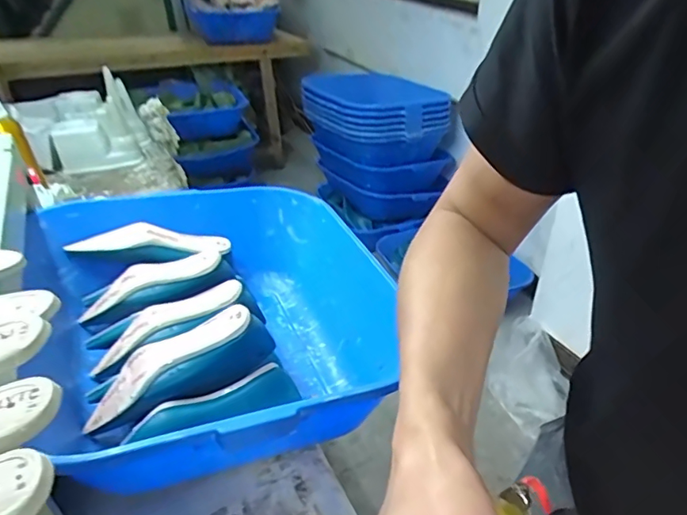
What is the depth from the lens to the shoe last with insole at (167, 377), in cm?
68.2
